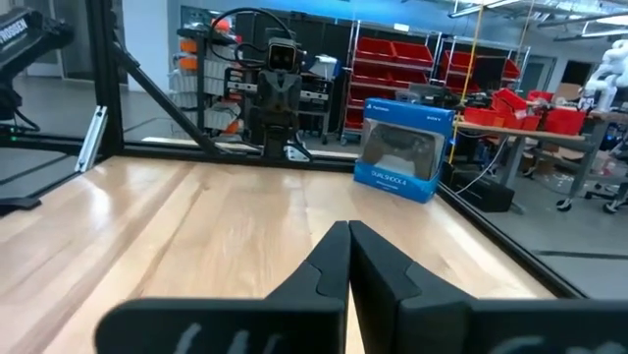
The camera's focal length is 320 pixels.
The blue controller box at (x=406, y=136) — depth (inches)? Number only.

25.0

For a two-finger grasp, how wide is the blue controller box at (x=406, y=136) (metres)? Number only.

0.167

